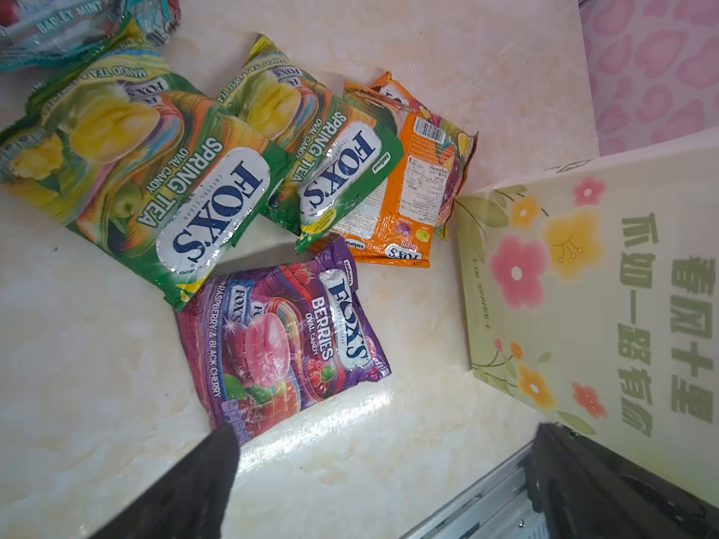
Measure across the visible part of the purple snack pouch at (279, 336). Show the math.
True size ~ 11.5 cm
Edge pixels: (257, 269), (303, 408)
Apparent size = sqrt((303 - 257)**2 + (408 - 269)**2) = 146 px
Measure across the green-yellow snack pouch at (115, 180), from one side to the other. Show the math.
True size ~ 12.2 cm
Edge pixels: (74, 231), (192, 86)
Apparent size = sqrt((192 - 74)**2 + (231 - 86)**2) = 187 px
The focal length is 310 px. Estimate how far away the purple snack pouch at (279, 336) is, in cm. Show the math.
Depth = focal length * true size / apparent size = 310 * 11.5 / 146 = 24.4 cm
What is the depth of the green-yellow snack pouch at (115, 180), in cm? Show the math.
Depth = focal length * true size / apparent size = 310 * 12.2 / 187 = 20.2 cm
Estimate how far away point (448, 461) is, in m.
0.366
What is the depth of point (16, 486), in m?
0.190
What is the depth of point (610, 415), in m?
0.245
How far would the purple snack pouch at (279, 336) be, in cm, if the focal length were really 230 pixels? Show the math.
Depth = focal length * true size / apparent size = 230 * 11.5 / 146 = 18.1 cm
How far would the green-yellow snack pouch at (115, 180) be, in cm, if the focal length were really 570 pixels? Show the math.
Depth = focal length * true size / apparent size = 570 * 12.2 / 187 = 37.2 cm
